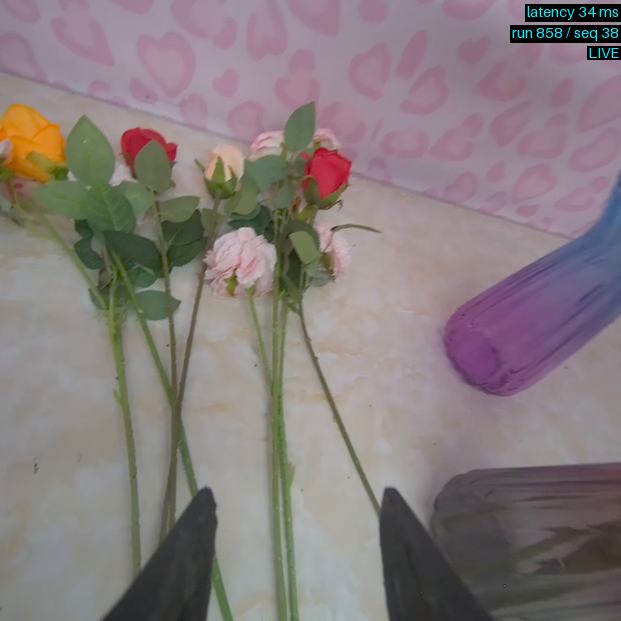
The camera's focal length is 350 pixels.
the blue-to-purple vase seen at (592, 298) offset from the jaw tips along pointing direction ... 19.7 centimetres
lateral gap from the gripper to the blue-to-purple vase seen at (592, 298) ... Right by 24.9 centimetres
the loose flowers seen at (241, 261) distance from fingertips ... 26.2 centimetres
